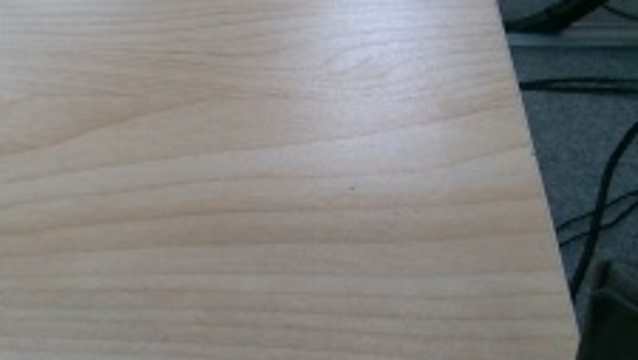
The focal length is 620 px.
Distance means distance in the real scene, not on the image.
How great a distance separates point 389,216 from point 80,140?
0.287 ft

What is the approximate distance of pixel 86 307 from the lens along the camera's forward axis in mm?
129

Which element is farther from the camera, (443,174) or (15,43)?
(15,43)

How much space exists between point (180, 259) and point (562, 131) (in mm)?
1099

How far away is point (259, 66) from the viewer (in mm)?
192

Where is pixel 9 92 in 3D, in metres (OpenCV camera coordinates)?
(-0.096, -0.028, 0.183)

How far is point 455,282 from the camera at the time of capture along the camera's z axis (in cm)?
13.7

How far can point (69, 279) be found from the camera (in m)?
0.135

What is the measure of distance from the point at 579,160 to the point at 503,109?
0.988 m

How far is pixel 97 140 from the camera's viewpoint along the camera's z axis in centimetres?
16.8

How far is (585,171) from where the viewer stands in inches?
42.35

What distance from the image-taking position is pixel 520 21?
1.348 meters

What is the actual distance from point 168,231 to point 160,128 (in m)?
0.038

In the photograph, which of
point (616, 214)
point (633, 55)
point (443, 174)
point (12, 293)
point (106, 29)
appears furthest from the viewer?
point (633, 55)

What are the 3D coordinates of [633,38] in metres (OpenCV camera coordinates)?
(0.603, -0.270, 1.334)

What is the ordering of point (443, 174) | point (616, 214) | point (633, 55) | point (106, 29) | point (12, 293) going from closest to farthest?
point (12, 293), point (443, 174), point (106, 29), point (616, 214), point (633, 55)

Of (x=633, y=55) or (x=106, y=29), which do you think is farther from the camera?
(x=633, y=55)

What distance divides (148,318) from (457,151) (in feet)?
0.292

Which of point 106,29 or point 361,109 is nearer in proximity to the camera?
point 361,109

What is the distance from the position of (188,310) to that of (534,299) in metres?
0.073

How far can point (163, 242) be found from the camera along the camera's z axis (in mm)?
143

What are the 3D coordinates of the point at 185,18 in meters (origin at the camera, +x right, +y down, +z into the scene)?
(-0.046, -0.055, 0.211)

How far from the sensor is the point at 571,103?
3.925 ft
